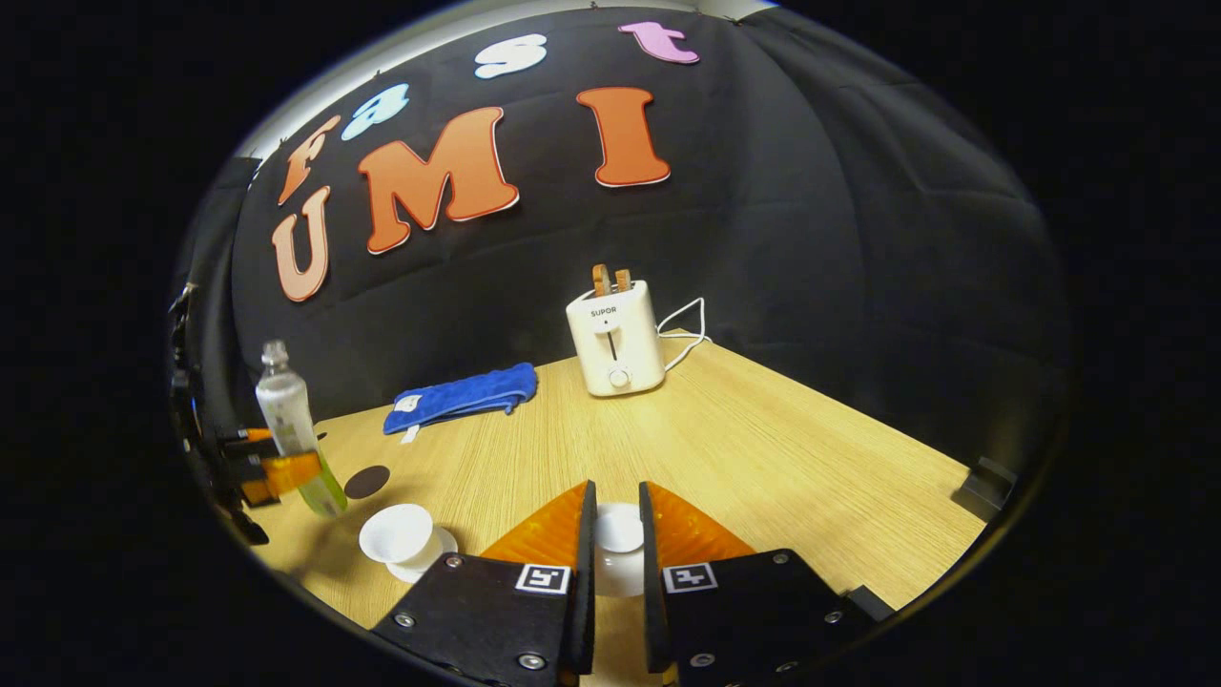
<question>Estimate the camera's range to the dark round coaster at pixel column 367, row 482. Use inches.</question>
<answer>12.4 inches</answer>
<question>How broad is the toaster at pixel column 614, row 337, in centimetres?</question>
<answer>12.2 centimetres</answer>
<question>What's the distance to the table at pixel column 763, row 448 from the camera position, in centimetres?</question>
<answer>26.0 centimetres</answer>
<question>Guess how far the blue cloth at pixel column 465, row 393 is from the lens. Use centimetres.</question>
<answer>56.5 centimetres</answer>
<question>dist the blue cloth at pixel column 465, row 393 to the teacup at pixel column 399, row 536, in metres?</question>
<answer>0.442 metres</answer>
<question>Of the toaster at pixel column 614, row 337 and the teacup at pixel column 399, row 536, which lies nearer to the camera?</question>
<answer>The teacup</answer>
